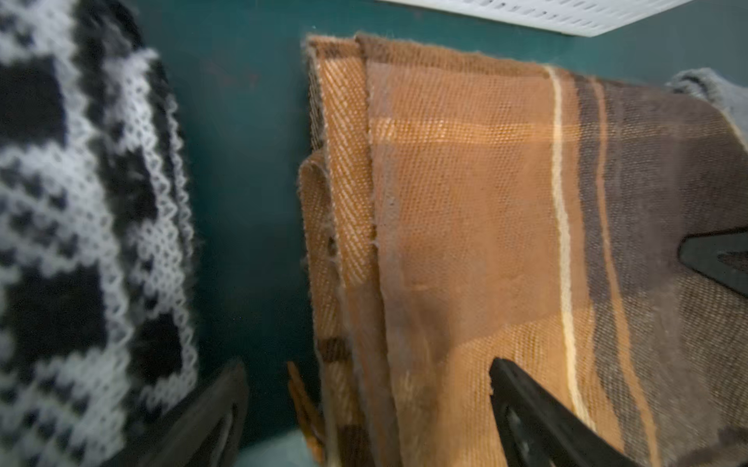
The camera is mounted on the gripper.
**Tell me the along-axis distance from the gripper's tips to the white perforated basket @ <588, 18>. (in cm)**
14.2

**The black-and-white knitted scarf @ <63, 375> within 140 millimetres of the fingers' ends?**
Yes

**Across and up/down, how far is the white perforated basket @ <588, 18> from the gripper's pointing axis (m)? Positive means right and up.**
0.138, 0.125

